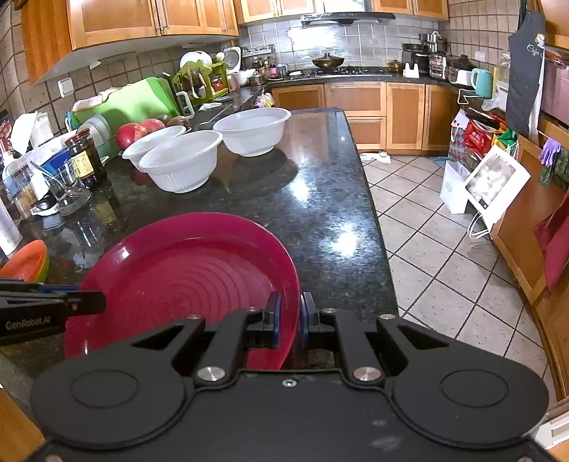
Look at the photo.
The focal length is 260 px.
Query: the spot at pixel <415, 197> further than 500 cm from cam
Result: no
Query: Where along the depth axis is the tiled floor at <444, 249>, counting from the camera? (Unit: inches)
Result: 59.5
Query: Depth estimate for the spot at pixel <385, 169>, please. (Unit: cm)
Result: 239.3
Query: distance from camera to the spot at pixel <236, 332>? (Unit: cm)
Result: 7.7
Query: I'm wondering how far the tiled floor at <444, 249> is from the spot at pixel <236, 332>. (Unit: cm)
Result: 175.7
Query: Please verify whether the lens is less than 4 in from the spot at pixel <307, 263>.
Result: no
